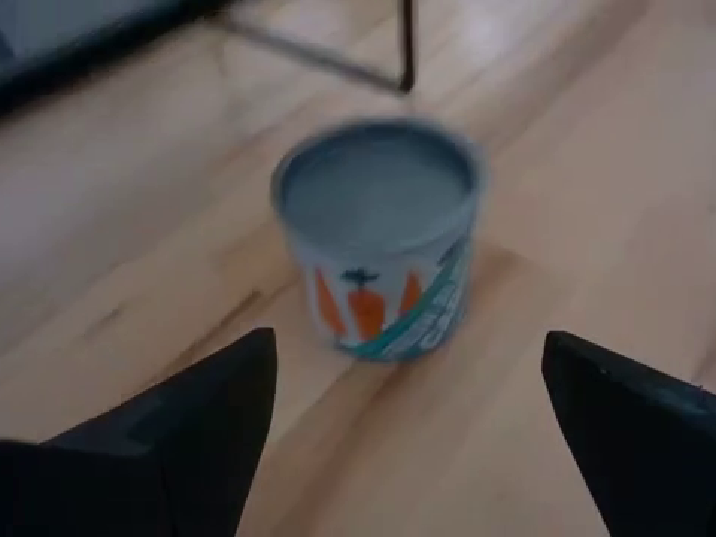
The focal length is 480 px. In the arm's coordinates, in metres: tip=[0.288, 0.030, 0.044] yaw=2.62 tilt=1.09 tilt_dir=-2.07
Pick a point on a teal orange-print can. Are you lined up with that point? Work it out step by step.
Teal orange-print can: pixel (379, 181)
Where the gripper would land, going straight down: (414, 449)
Offset right in the image ≈ -0.008 m
Offset up in the image ≈ 0.061 m
Image right, in the arm's axes = (cos(yaw), sin(yaw)) = (cos(2.62), sin(2.62)) = (-0.867, 0.498)
Image up, in the arm's axes = (-sin(yaw), cos(yaw)) = (-0.498, -0.867)
Move = offset right · image right + offset up · image up = -0.008 · (-0.867, 0.498) + 0.061 · (-0.498, -0.867) = (-0.023, -0.057) m
Goal = tip + move = (0.288, 0.030) + (-0.023, -0.057) = (0.265, -0.027) m
Distance to move = √((-0.023)² + (-0.057)²) = 0.061 m
Lined up (within 0.02 m)? 0.061 ≥ 0.02, so no
